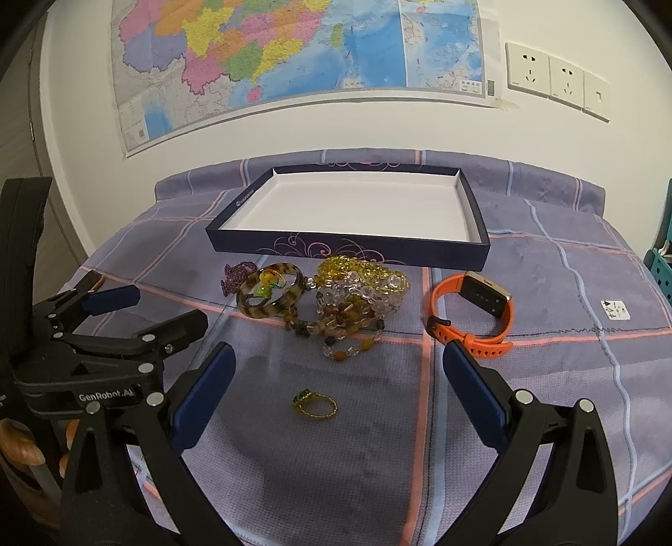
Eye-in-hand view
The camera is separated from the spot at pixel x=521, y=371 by 13.1cm.
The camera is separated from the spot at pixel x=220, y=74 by 36.5cm.
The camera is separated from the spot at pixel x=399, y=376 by 14.9cm.
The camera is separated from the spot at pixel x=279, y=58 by 33.5cm.
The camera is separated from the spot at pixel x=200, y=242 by 30.7cm.
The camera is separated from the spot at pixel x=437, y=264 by 21.2cm.
